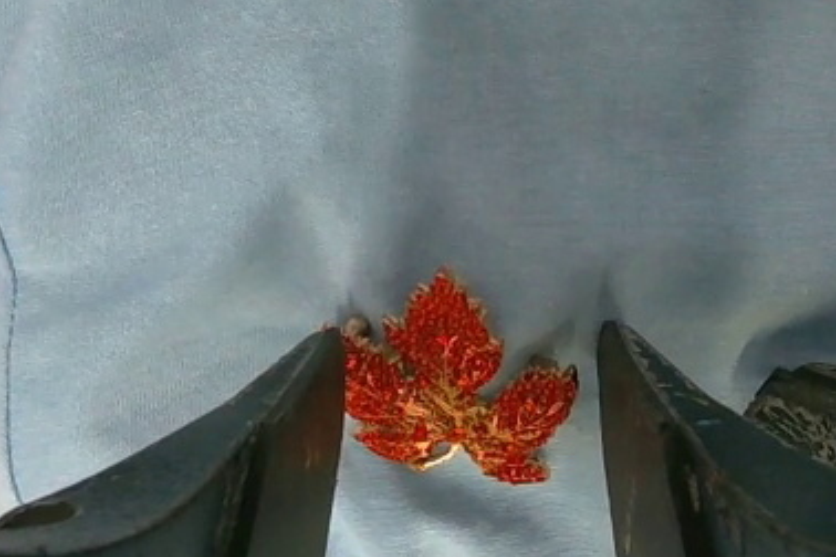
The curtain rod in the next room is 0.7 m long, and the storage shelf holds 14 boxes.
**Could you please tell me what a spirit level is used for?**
A spirit level is used to check whether a surface is perfectly horizontal or vertical.

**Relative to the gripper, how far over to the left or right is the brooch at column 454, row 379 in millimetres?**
Left: 3 mm

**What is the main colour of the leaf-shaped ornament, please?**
The leaf-shaped ornament is mainly red, with some golden tones.

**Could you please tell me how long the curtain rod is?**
0.7 m

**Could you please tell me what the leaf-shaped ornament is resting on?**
The leaf-shaped ornament is resting on a piece of fabric.

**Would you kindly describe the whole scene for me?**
A red and gold leaf-shaped ornament lies on softly wrinkled, pale blue-grey fabric. Two dark gripper fingers reach in from the bottom, one on either side of it. A dark, rough-looking object is partly visible at the right edge, and a dark line runs along the fabric at the left.

